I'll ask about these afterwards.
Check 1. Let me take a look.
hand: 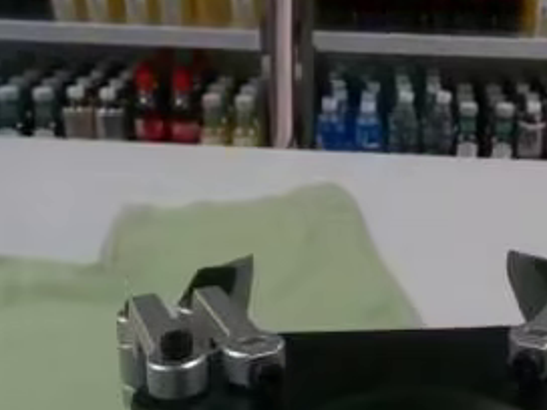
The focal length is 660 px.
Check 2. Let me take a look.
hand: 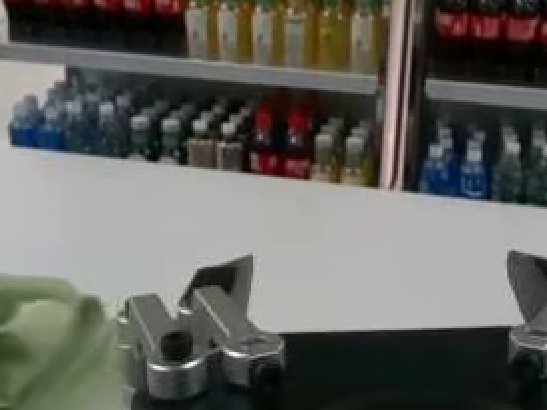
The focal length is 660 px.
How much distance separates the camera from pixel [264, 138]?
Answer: It's about 1.49 m away.
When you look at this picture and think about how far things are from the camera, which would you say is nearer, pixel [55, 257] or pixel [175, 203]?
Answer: Going with pixel [55, 257].
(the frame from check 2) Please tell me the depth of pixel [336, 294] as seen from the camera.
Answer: It's roughly 0.46 m from the lens.
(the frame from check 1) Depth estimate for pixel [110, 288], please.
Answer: Roughly 0.43 m from the viewpoint.
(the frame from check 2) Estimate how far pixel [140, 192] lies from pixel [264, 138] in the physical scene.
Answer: 0.90 m
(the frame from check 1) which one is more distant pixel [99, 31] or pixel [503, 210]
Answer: Probably pixel [99, 31].
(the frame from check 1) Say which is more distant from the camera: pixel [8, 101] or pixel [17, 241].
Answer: It's pixel [8, 101].
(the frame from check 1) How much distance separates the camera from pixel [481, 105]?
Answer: Its depth is about 1.43 m.
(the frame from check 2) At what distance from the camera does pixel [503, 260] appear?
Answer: Looks like 0.49 m.
